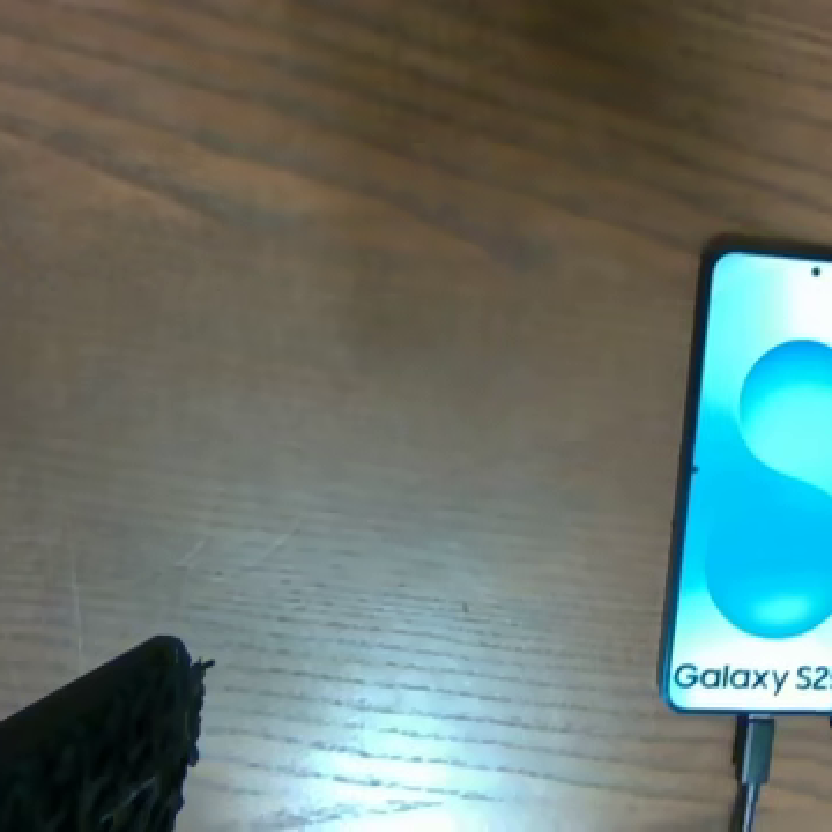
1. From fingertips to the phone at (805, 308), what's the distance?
roughly 0.193 metres
